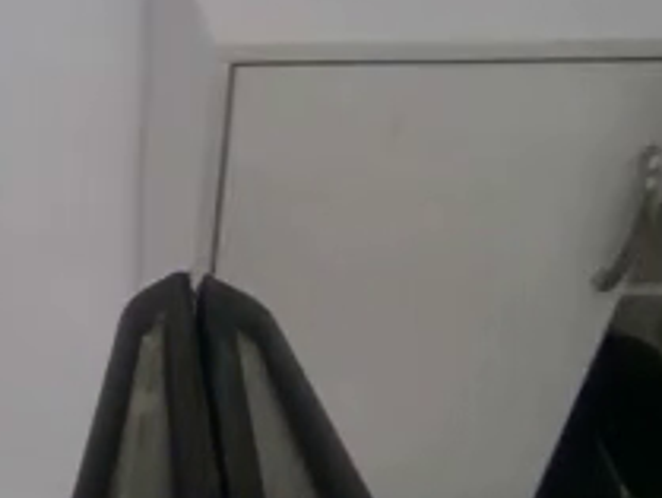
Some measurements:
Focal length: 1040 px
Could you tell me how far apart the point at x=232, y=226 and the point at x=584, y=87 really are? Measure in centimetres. 20.7 cm
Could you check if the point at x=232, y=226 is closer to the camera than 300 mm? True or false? false
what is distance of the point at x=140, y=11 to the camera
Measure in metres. 0.871 m
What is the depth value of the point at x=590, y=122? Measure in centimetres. 64.0 cm
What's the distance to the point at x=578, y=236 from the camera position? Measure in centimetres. 69.4 cm
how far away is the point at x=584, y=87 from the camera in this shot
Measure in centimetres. 62.5 cm
